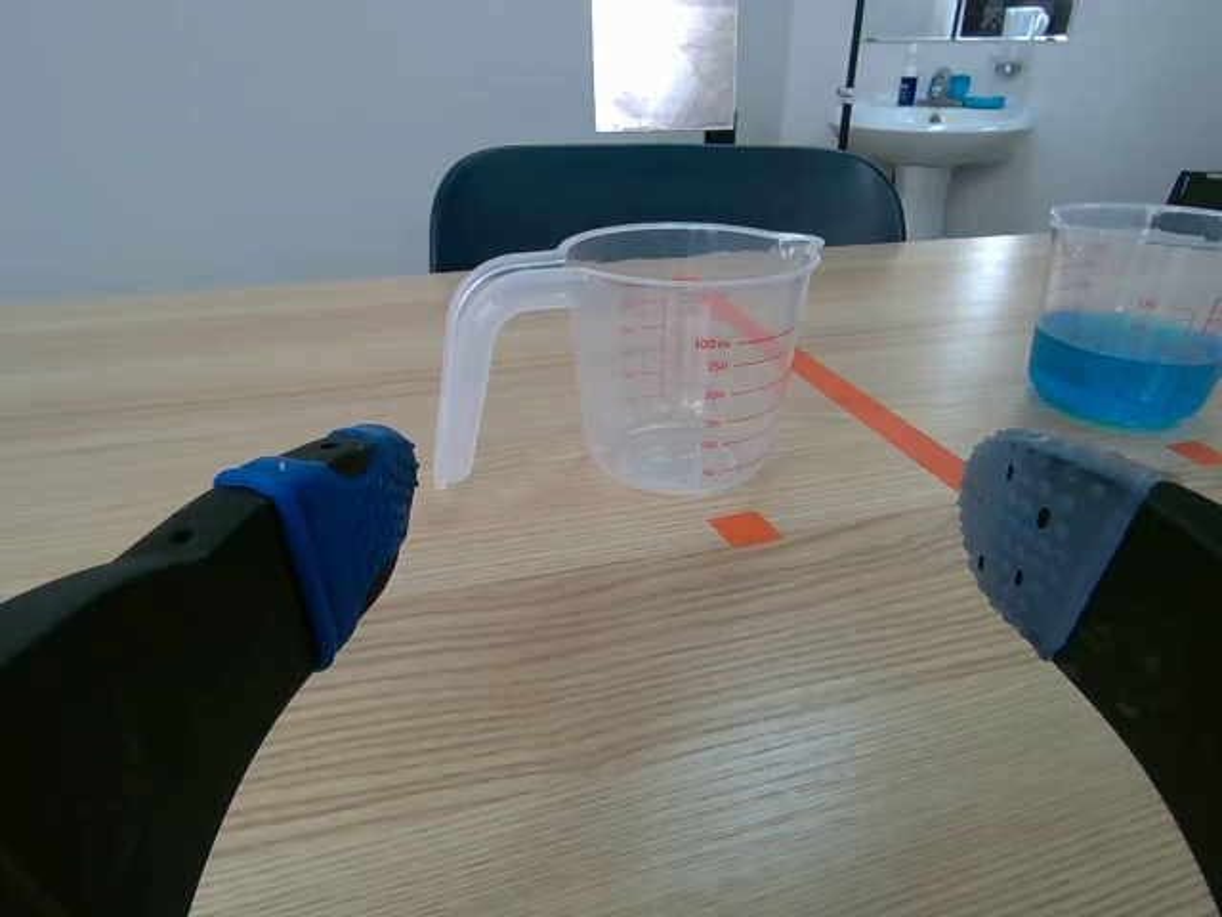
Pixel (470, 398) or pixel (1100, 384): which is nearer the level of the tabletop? pixel (1100, 384)
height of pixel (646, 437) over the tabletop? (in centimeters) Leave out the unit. 2.7
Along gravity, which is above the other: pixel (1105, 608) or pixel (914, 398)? pixel (1105, 608)
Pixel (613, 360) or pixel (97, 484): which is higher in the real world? pixel (613, 360)
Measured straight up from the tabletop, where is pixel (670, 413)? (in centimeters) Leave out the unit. 3.8
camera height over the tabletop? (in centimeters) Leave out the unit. 15.3
